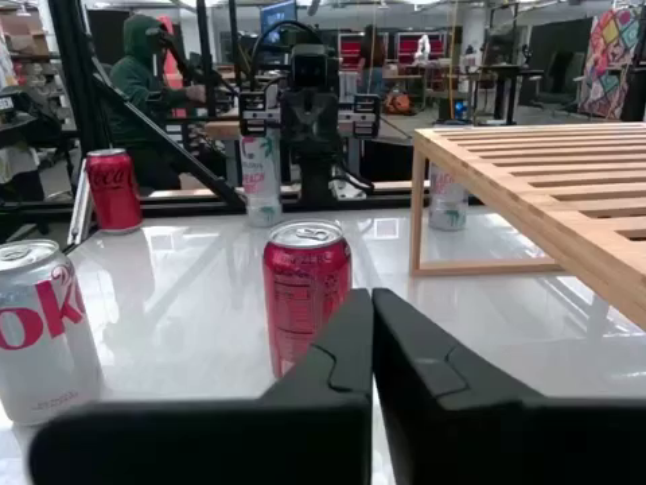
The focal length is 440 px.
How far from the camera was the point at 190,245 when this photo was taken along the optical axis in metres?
0.602

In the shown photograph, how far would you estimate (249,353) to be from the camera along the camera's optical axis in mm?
373

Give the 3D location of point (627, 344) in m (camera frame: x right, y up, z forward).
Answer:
(0.264, -0.088, 0.370)

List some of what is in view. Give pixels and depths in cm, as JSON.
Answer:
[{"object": "red can", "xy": [306, 291], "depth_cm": 26.3}]

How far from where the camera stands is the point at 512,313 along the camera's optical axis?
16.67 inches

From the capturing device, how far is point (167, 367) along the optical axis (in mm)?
358

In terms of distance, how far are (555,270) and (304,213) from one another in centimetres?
38.4

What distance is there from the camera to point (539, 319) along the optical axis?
41.0cm

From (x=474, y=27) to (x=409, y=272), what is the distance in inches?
154.37

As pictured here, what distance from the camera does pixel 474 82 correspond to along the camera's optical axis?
3.741m

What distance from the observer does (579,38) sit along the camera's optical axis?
139.94 inches

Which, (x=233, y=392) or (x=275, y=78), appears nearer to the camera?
(x=233, y=392)

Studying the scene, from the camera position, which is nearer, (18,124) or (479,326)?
(479,326)

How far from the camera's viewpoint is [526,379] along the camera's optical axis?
33.4 cm

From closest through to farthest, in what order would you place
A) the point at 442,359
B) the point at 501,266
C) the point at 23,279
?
the point at 442,359 → the point at 23,279 → the point at 501,266

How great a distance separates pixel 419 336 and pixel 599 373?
340 mm

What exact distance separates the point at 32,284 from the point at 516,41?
4317mm

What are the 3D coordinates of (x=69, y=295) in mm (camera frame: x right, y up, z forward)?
(-176, -37, 303)
